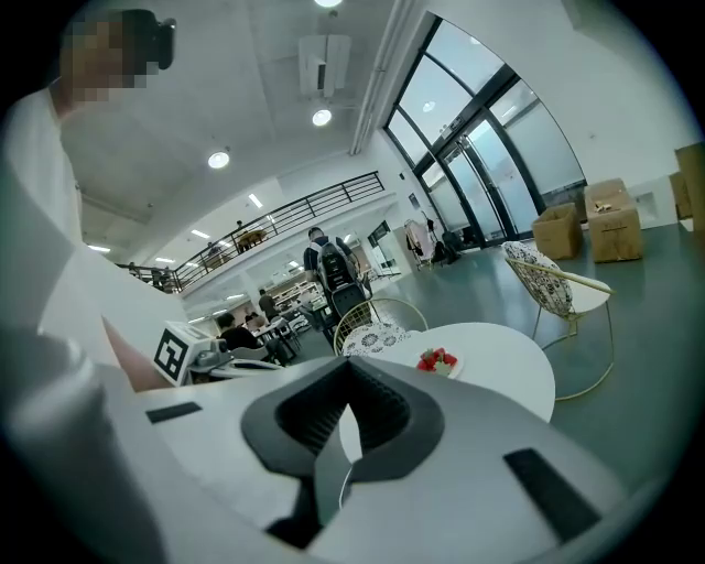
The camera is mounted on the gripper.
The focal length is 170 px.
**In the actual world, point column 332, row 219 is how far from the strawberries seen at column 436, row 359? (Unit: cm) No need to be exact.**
About 463 centimetres.

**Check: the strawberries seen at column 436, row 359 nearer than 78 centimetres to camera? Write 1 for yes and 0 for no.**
1

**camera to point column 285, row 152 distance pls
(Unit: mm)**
3930 millimetres from the camera.

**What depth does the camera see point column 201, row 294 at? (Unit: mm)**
Depth: 4069 millimetres.

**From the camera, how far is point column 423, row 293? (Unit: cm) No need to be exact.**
286 centimetres.

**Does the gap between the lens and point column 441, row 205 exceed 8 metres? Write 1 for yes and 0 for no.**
0

